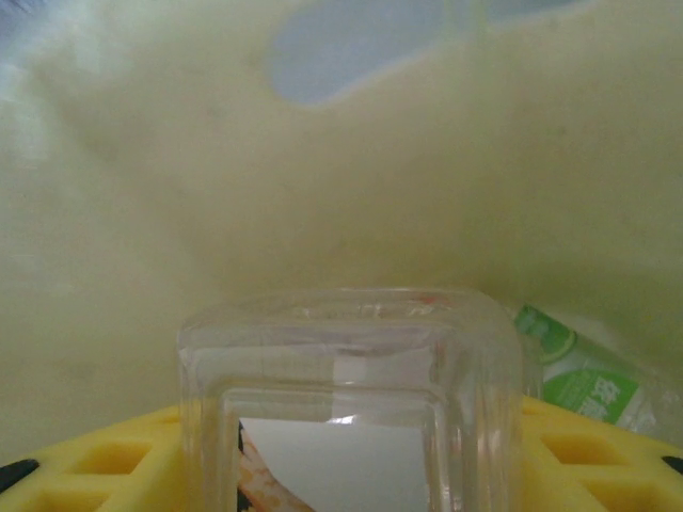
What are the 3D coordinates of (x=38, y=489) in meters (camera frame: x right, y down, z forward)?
(-0.042, 0.032, 0.057)

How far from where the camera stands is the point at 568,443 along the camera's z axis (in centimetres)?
7.0

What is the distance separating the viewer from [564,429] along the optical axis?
0.07m

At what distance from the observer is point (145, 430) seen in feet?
0.24

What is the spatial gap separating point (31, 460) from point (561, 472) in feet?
0.26

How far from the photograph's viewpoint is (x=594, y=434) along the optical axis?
6.9 centimetres

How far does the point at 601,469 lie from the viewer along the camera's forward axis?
59 millimetres

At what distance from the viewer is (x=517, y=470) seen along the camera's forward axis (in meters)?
0.07

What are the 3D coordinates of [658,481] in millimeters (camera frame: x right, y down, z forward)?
(43, 31, 56)

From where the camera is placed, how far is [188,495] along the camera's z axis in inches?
2.68

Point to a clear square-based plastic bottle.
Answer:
(342, 364)

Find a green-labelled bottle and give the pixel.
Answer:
[582,378]

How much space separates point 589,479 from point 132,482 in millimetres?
63

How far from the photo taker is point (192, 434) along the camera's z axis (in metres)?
0.07
